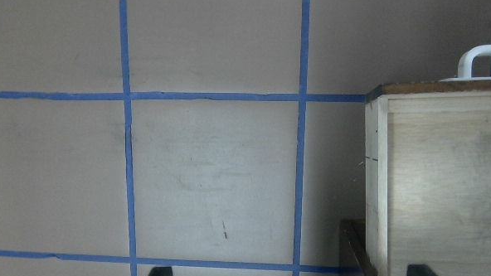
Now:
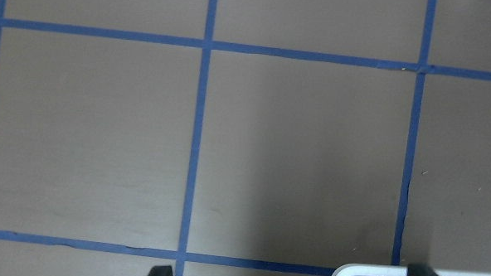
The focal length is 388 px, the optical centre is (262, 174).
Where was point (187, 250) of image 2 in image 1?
[307, 91]
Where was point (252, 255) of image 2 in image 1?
[364, 90]
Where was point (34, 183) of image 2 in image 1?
[171, 47]
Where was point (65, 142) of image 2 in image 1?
[193, 7]
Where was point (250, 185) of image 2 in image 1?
[358, 27]
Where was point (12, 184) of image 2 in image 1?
[153, 50]
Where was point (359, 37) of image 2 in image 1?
out of view
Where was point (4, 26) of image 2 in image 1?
out of view
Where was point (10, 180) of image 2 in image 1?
[151, 46]
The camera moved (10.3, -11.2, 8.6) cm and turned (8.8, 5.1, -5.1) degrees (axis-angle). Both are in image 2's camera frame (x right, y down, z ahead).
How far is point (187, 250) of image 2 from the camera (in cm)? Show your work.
Same point in image 1: (307, 91)
Lens distortion: small
With the camera's turn undone = (307, 91) rotated by (-8.8, -5.1, 5.1) degrees = (276, 155)
Disparity in y = 155 - 250 = -95 px
Pixels from centre = 155 - 174 = -19 px
Depth = (focal length * move down - pixels from centre * move ahead) / disparity = (388 * (-11.2) - (-19) * 8.6) / (-95) = (-4345.6 - (-163.4)) / (-95) = -4182.2 / (-95) = 44.0 cm
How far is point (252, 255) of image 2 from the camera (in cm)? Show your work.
Same point in image 1: (364, 90)
Lens distortion: small
With the camera's turn undone = (364, 90) rotated by (-8.8, -5.1, 5.1) degrees = (330, 159)
Disparity in y = 159 - 255 = -96 px
Pixels from centre = 159 - 174 = -15 px
Depth = (focal length * move down - pixels from centre * move ahead) / disparity = (388 * (-11.2) - (-15) * 8.6) / (-96) = (-4345.6 - (-129)) / (-96) = -4216.6 / (-96) = 43.9 cm
